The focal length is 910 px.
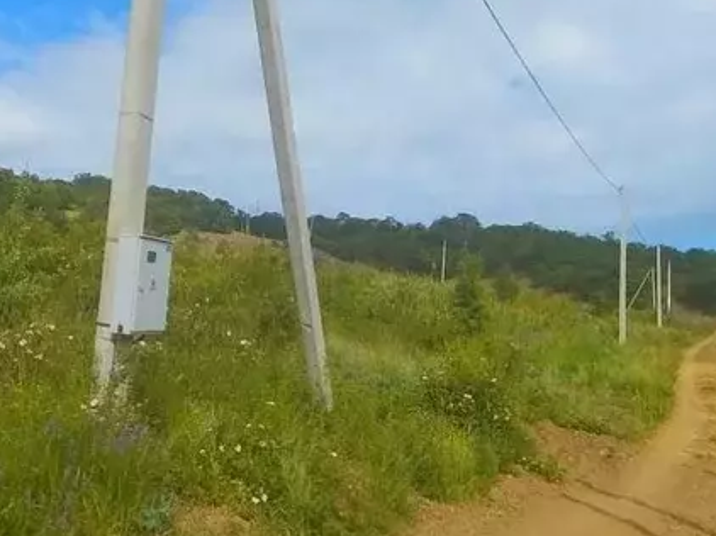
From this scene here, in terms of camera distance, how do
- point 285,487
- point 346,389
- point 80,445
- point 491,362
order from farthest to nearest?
point 491,362 > point 346,389 > point 285,487 > point 80,445

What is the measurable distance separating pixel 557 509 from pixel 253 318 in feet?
11.5

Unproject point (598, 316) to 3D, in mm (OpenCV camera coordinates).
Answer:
(10224, 2004, 42336)

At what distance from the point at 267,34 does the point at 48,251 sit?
124 inches

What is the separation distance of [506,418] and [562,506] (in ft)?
4.52

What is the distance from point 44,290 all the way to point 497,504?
166 inches

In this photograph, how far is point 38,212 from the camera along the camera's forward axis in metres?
11.9

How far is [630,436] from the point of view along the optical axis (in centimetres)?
1315

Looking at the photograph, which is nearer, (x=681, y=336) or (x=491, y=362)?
(x=491, y=362)

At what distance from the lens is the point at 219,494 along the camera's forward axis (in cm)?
563

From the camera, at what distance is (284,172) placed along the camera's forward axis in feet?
27.2

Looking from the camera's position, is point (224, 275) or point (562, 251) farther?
point (562, 251)

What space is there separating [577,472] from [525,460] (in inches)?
34.8

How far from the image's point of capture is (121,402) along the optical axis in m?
5.59

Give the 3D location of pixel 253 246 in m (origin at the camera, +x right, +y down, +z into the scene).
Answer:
(-1.67, -0.34, 14.15)

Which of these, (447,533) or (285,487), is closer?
(285,487)

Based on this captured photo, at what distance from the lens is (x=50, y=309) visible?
7.20 metres

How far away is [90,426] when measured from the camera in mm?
4919

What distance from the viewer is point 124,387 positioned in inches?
227

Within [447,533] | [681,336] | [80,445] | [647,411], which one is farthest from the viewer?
[681,336]

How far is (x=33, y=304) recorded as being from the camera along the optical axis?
23.6ft

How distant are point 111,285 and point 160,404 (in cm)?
90

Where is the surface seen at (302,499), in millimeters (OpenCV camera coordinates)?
(-375, 1451, 5880)
